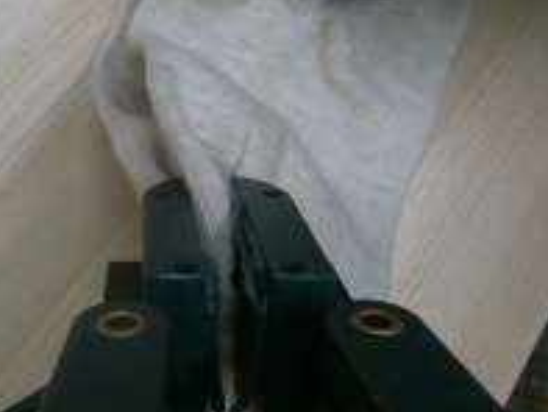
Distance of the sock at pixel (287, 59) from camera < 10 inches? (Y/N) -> Y
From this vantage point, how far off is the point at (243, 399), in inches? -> 4 inches
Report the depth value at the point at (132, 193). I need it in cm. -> 14 centimeters
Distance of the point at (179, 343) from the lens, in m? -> 0.08 meters
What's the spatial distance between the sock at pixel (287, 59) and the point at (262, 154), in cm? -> 4 centimeters
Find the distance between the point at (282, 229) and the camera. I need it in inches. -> 4 inches
